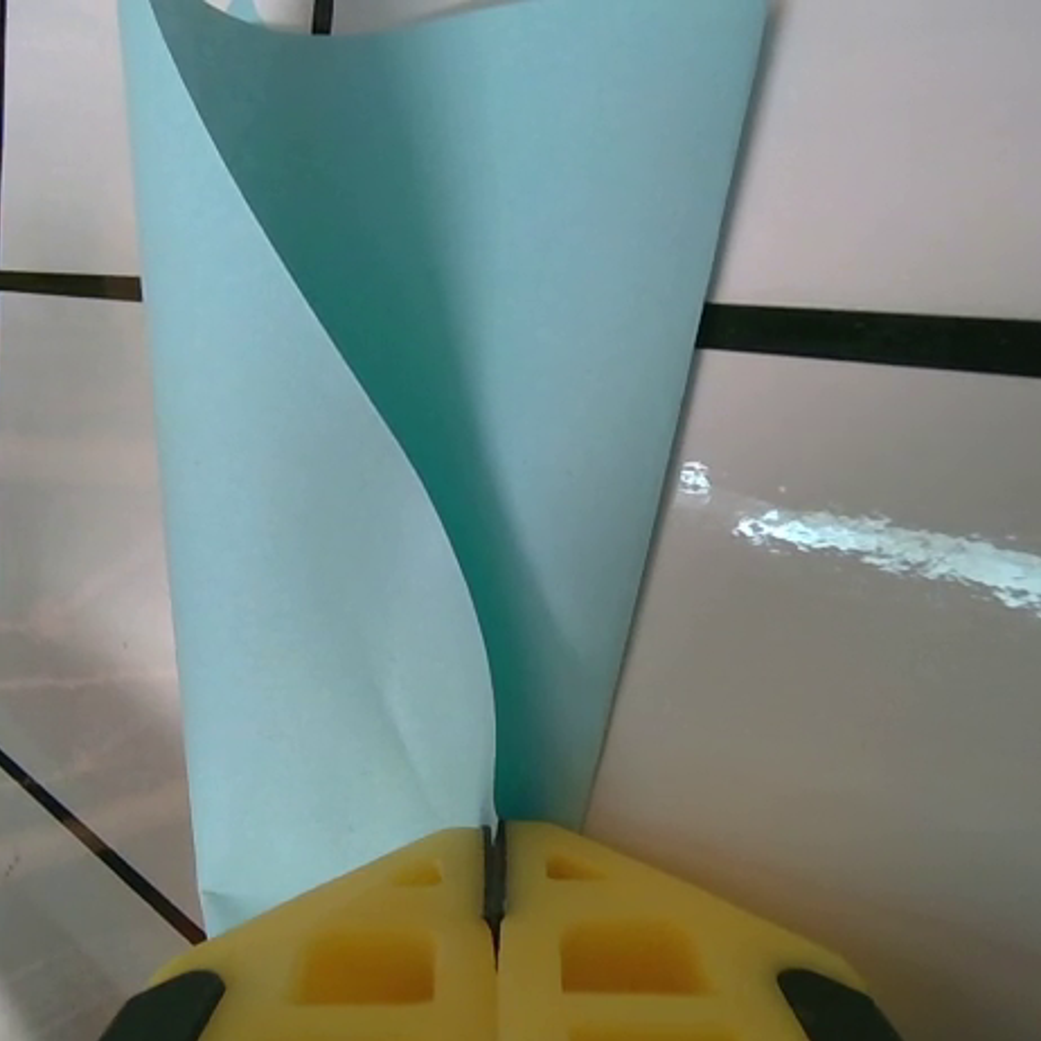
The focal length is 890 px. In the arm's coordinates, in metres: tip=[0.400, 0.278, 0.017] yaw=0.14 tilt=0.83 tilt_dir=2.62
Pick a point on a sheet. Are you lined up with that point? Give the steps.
Sheet: pixel (433, 339)
Where the gripper would land if lowered vertically: (523, 867)
Offset right in the image ≈ -0.003 m
Offset up in the image ≈ 0.056 m
Image right, in the arm's axes = (cos(yaw), sin(yaw)) = (cos(0.14), sin(0.14)) = (0.990, 0.140)
Image up, in the arm's axes = (-sin(yaw), cos(yaw)) = (-0.140, 0.990)
Move = offset right × image right + offset up × image up = -0.003 × (0.990, 0.140) + 0.056 × (-0.140, 0.990) = (-0.011, 0.055) m
New position = tip + move = (0.400, 0.278) + (-0.011, 0.055) = (0.389, 0.333) m
Length of the move = √((-0.011)² + 0.055²) = 0.056 m
Lined up (within 0.02 m)? 0.056 ≥ 0.02, so no
